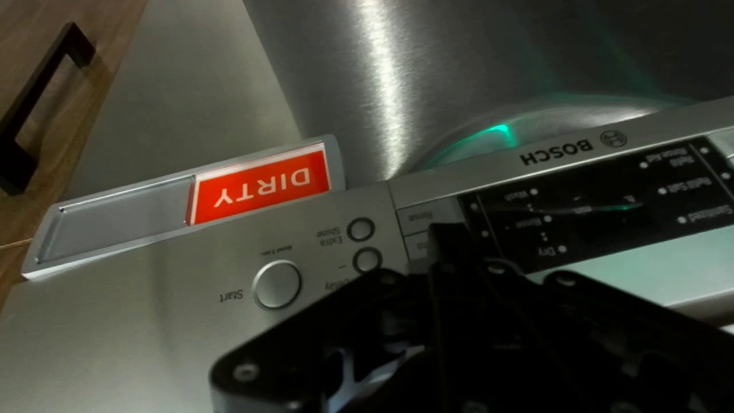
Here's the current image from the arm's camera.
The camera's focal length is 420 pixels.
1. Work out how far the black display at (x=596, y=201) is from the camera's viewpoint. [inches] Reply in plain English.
Seen from the camera, the black display at (x=596, y=201) lies at a depth of 7 inches.
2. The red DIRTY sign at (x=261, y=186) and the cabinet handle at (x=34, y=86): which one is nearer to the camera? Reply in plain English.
Of the two, the red DIRTY sign at (x=261, y=186) and the cabinet handle at (x=34, y=86), the one nearest the camera is the red DIRTY sign.
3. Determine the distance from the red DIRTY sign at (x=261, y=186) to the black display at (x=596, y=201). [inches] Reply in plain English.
The distance from the red DIRTY sign at (x=261, y=186) to the black display at (x=596, y=201) is 7 inches.
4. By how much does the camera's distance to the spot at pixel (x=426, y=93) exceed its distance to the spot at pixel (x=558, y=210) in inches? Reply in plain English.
Along the depth axis, the spot at pixel (x=426, y=93) lies beyond the spot at pixel (x=558, y=210) by 4 inches.
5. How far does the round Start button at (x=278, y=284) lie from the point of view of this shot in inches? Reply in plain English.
The round Start button at (x=278, y=284) lies at roughly 7 inches from the camera.
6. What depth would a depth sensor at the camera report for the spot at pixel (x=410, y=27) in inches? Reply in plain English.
The z-distance from the camera to the spot at pixel (x=410, y=27) is 13 inches.
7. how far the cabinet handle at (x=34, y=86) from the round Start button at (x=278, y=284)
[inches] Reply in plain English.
The real-world distance between the cabinet handle at (x=34, y=86) and the round Start button at (x=278, y=284) is approximately 13 inches.
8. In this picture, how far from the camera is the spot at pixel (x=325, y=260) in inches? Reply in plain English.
In camera coordinates, the spot at pixel (x=325, y=260) has a depth of 8 inches.
